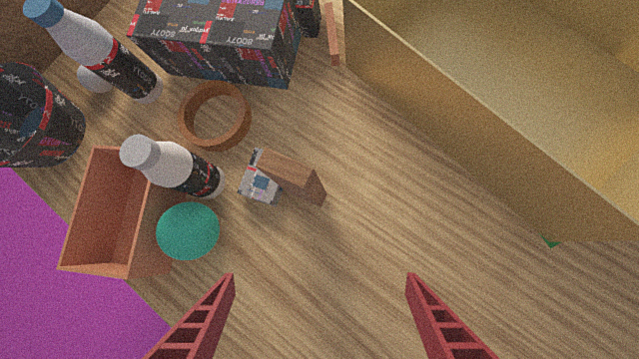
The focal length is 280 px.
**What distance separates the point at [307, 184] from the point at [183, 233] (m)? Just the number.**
0.15

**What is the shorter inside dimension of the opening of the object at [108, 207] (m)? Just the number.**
0.08

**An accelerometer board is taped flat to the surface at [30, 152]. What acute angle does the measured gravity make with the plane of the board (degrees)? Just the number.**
15

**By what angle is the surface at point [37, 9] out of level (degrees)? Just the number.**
1

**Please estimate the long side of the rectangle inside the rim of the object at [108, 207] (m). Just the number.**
0.13

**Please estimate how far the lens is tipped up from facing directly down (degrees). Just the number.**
15

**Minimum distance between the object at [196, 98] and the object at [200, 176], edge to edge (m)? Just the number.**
0.02

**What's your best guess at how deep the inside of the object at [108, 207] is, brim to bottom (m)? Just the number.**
0.07

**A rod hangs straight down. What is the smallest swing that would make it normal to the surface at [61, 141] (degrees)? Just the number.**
74

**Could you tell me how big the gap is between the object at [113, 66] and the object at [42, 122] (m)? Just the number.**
0.06

